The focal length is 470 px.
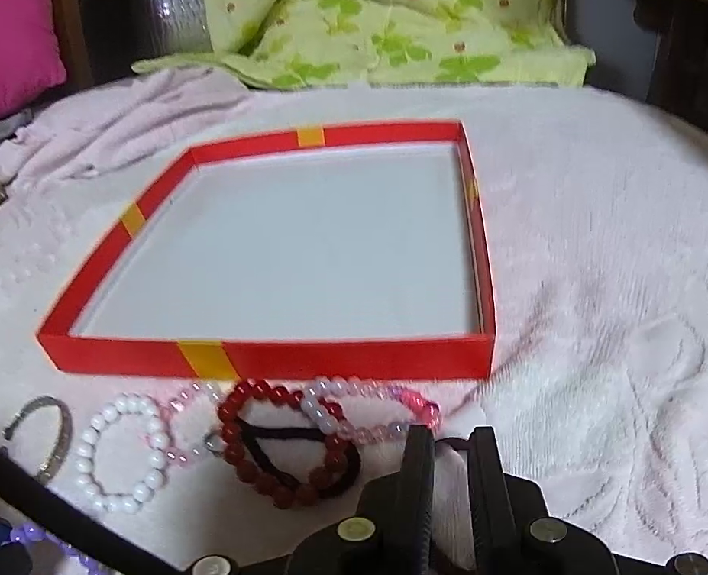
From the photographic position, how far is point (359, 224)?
32.3 cm

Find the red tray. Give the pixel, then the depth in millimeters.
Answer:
(361, 355), 209 millimeters

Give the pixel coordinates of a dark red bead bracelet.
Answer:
(285, 450)

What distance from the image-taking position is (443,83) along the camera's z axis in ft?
2.05

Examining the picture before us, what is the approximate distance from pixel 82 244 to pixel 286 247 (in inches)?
9.11

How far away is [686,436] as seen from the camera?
0.548 feet

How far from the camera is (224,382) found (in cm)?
23.3

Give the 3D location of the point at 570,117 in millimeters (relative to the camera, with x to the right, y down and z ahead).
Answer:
(245, -205, 485)

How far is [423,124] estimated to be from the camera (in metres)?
0.40

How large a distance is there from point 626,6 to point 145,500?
1.16m

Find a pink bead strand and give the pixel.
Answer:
(376, 408)

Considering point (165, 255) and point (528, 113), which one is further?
point (528, 113)

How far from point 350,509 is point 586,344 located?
0.481 ft

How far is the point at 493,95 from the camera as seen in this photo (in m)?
0.57

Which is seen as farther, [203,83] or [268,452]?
[203,83]

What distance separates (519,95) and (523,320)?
0.45 m

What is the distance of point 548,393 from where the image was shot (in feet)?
0.66

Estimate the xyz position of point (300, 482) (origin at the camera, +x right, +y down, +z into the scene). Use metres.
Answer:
(-0.024, 0.079, 0.181)

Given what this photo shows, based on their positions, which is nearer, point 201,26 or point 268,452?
point 268,452

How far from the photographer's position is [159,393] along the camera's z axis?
23.5cm
